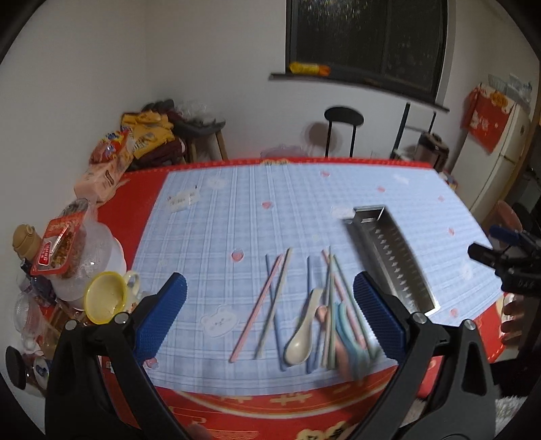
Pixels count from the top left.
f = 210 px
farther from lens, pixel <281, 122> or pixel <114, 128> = pixel <281, 122>
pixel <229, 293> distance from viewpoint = 0.360 m
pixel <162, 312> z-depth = 0.080 m
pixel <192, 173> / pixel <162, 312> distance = 0.608 m
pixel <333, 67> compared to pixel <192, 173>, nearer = pixel <192, 173>
